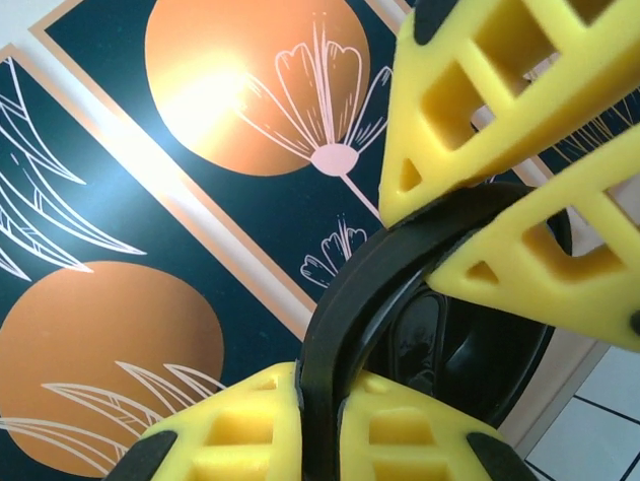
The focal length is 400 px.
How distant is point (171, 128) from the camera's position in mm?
445

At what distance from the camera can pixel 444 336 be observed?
4.78 inches

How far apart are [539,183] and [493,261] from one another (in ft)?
1.81

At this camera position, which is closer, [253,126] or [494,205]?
[494,205]

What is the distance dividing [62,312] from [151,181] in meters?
0.17

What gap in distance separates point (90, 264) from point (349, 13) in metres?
0.42

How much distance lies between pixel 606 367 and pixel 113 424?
0.57 metres

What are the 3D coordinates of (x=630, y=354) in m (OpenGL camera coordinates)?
(0.369, -0.136, -0.476)

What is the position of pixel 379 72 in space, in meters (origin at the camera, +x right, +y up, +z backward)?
(0.074, 0.209, -0.498)

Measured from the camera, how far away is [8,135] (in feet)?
1.35

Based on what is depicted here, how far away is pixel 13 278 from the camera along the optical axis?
40.6 centimetres

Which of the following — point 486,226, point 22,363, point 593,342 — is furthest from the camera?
point 593,342

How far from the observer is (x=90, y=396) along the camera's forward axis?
16.40 inches

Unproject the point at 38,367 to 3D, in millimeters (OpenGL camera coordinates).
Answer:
(-292, -132, -407)

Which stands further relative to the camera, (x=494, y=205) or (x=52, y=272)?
(x=52, y=272)

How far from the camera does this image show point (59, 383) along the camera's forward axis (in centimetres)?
41.1

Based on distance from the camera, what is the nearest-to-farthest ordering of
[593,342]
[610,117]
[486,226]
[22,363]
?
1. [486,226]
2. [22,363]
3. [593,342]
4. [610,117]

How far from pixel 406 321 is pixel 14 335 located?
45.5cm

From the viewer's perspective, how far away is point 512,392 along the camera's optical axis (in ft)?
0.42

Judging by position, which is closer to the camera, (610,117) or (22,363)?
(22,363)

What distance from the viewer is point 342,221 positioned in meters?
0.48

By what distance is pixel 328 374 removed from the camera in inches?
2.90

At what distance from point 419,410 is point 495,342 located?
66 mm
